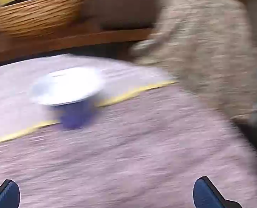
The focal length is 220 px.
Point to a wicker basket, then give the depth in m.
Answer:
(38, 12), 0.619 m

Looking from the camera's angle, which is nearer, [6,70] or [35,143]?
[35,143]

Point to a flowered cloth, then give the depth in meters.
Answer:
(205, 47), 0.712 meters

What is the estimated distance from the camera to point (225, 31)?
2.235ft

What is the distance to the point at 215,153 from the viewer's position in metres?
0.249

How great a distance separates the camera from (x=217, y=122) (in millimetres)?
295

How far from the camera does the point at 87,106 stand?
293 mm

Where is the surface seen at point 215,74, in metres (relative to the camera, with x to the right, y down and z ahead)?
(0.324, -0.111, 0.758)

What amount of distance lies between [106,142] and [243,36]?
70.4 cm

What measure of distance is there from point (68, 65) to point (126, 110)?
8.18 inches

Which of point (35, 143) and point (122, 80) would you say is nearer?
point (35, 143)

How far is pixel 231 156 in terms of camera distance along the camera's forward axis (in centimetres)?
24.3

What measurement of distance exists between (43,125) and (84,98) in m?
0.080

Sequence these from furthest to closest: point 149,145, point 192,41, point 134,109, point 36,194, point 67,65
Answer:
point 192,41, point 67,65, point 134,109, point 149,145, point 36,194

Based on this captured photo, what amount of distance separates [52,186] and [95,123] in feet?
0.368

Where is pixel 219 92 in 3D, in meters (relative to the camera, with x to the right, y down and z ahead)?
(0.354, -0.048, 0.787)

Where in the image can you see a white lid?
(70, 97)

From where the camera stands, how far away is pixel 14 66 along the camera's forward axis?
48.6 centimetres

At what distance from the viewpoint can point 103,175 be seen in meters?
0.229

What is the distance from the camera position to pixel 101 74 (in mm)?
413
